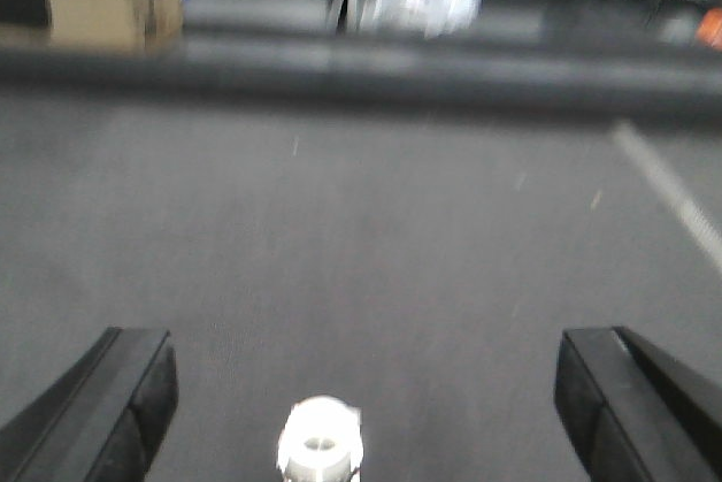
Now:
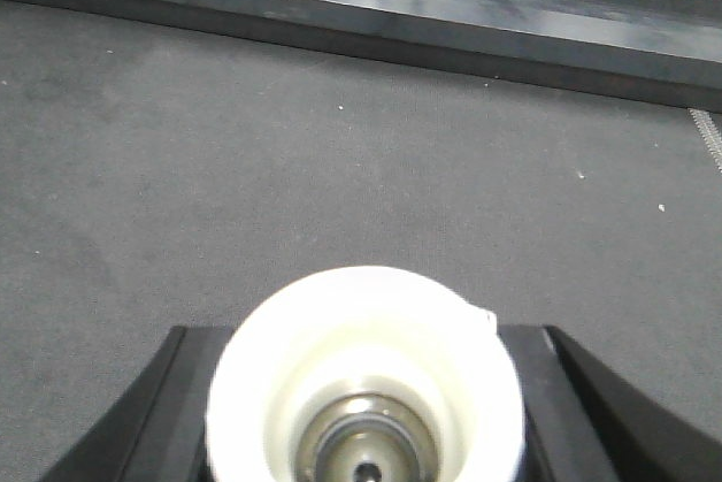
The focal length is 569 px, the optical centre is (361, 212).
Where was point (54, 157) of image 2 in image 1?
[24, 205]
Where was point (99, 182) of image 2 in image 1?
[68, 221]
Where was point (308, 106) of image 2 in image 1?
[265, 149]
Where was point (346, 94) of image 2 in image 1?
[300, 138]
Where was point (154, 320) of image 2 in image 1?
[127, 326]
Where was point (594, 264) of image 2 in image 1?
[542, 248]
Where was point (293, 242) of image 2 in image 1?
[259, 253]
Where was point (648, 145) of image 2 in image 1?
[577, 157]
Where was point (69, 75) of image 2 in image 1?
[37, 142]
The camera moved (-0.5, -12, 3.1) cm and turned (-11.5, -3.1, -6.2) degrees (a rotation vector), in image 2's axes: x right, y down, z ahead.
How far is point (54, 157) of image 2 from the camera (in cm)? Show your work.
Match in image 1: (24, 205)
Lens distortion: small
Without the rotation = (24, 205) rotated by (11.5, 3.1, 6.2) degrees = (64, 56)
Shift in y = 56 − 157 = -101 px
Pixels from centre = 56 − 212 = -156 px
Depth = (focal length × move down − pixels from centre × move ahead) ÷ shift = (569 × (-12) − (-156) × 3.1) ÷ (-101) = (-6828 − (-483.6)) ÷ (-101) = -6344.4 ÷ (-101) = 62.8 cm
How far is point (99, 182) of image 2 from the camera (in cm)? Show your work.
Match in image 1: (68, 221)
Lens distortion: small
Without the rotation = (68, 221) rotated by (11.5, 3.1, 6.2) degrees = (107, 77)
Shift in y = 77 − 182 = -105 px
Pixels from centre = 77 − 212 = -135 px
Depth = (focal length × move down − pixels from centre × move ahead) ÷ shift = (569 × (-12) − (-135) × 3.1) ÷ (-105) = (-6828 − (-418.5)) ÷ (-105) = -6409.5 ÷ (-105) = 61.0 cm
